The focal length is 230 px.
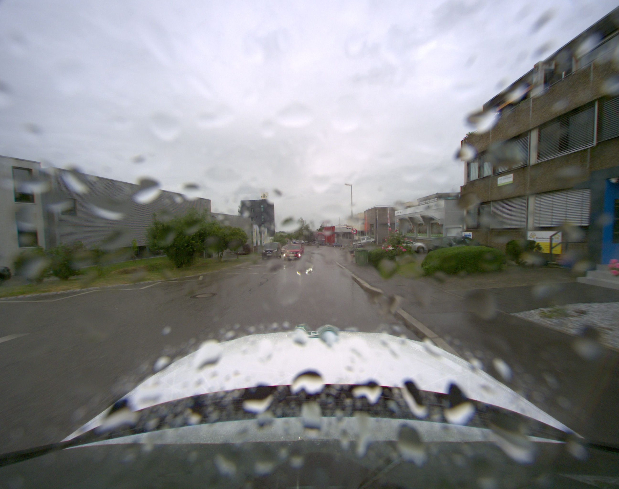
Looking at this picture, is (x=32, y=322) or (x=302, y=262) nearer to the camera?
(x=32, y=322)

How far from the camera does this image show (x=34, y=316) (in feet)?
17.5

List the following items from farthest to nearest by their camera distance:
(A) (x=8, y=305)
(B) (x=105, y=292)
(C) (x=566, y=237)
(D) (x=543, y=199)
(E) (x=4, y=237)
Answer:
(E) (x=4, y=237) → (D) (x=543, y=199) → (C) (x=566, y=237) → (B) (x=105, y=292) → (A) (x=8, y=305)

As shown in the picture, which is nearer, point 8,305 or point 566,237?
point 8,305

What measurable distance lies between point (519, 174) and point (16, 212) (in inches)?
1332

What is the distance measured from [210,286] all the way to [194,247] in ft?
19.2

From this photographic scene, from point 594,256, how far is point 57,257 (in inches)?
730

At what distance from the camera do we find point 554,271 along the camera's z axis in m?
7.98

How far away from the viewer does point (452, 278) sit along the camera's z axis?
26.5 feet

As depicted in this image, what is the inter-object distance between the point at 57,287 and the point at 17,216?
16.1 m

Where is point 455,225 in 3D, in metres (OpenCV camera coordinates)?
(14.27, -1.70, 23.36)

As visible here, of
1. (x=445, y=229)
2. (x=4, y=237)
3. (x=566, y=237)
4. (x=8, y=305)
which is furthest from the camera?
(x=445, y=229)

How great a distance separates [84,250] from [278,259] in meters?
14.7

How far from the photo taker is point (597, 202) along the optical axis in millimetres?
6378

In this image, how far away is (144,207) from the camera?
26.6 metres

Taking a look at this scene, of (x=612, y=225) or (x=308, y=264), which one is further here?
(x=308, y=264)

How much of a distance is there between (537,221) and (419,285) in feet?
29.8

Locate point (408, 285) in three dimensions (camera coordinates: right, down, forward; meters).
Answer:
(2.99, 1.32, 7.35)

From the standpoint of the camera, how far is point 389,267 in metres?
11.7

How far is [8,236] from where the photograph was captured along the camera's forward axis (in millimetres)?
17209

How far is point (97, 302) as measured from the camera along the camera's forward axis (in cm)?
652

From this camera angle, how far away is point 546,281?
6.67 meters

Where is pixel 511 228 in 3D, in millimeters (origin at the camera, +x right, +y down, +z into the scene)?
(11144, -811, 13071)
